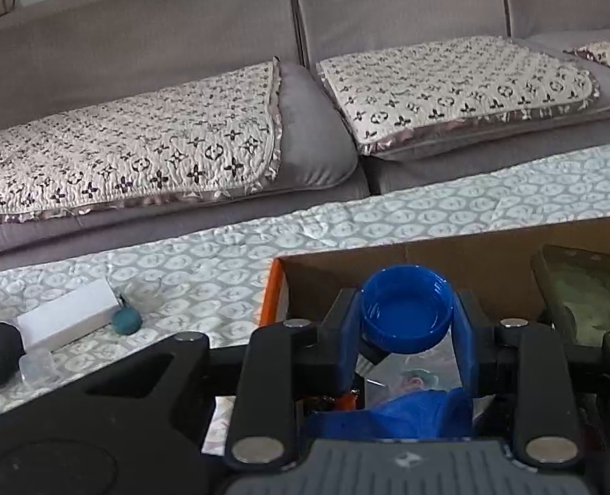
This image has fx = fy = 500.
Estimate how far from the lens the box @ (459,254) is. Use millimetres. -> 210 mm.
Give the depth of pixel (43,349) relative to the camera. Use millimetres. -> 300 mm.
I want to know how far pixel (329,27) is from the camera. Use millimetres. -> 1159 mm.
